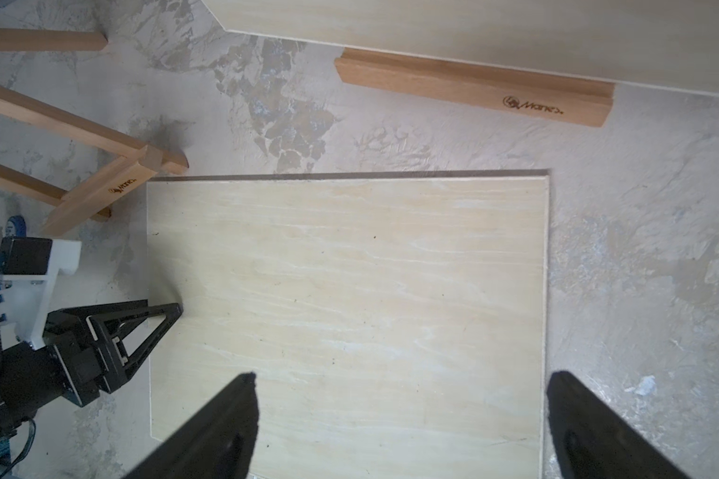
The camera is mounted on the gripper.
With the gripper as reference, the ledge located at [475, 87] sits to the right.
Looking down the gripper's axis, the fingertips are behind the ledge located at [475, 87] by 162 millimeters.
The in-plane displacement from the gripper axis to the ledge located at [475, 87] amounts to 46 millimeters to the right and 64 millimeters up.
